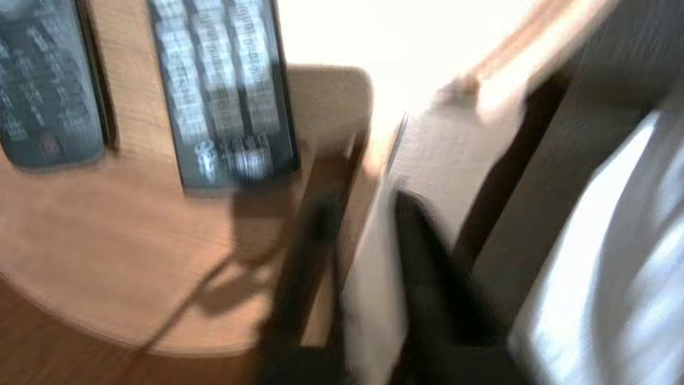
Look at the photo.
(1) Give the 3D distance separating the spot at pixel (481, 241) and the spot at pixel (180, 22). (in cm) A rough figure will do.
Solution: 62 cm
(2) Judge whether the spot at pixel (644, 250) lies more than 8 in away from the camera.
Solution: Yep
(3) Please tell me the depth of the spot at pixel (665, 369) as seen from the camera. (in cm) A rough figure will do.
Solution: 38 cm
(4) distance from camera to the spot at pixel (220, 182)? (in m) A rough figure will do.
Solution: 0.18 m
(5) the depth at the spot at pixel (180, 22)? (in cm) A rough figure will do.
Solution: 17 cm
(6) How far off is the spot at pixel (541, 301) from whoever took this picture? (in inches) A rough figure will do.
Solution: 20 in
